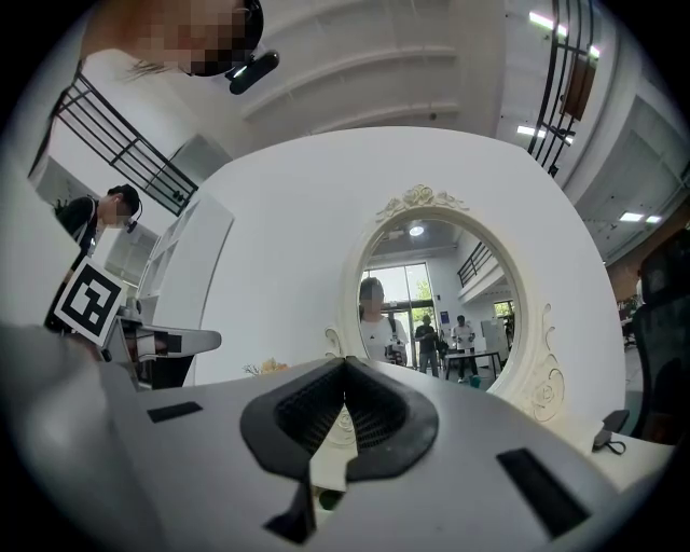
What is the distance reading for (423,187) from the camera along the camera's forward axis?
465 mm

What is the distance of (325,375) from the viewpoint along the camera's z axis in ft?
0.270

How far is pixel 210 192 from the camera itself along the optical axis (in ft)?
5.221

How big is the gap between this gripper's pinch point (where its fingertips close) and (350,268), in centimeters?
35.9

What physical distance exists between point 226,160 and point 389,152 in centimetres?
449.8

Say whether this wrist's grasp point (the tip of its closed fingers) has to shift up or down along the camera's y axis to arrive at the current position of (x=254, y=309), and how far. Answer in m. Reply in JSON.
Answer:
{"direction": "down", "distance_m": 0.074}

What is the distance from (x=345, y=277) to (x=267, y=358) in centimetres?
36.8

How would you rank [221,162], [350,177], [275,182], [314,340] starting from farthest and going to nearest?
[221,162] → [275,182] → [350,177] → [314,340]

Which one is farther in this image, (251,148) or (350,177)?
(251,148)

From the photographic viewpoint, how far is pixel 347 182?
0.695m

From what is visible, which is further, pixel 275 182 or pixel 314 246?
pixel 275 182

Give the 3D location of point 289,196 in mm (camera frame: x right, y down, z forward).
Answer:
(-298, -433, 804)

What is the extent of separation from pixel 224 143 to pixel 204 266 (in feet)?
13.981

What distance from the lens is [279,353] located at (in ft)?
1.541

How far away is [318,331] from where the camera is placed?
0.463 metres

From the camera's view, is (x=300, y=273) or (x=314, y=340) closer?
(x=314, y=340)

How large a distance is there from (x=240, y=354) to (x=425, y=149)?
1.236 m

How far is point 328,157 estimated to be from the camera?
864mm

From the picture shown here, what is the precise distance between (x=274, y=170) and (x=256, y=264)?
846mm

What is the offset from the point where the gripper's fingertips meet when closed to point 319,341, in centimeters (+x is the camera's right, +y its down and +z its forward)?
(-6.6, 13.3, 34.3)

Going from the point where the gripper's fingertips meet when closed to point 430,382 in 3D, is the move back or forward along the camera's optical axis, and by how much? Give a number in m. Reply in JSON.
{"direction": "back", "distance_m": 0.039}

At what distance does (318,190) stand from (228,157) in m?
4.318

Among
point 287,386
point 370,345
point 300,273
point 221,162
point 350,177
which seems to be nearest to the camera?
point 287,386

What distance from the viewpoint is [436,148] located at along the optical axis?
63.8 cm

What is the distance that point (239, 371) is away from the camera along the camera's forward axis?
48.9cm

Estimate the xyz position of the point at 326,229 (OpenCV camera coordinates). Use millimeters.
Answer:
(-72, -185, 613)

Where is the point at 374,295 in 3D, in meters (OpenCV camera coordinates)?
(0.083, 0.053, 0.447)
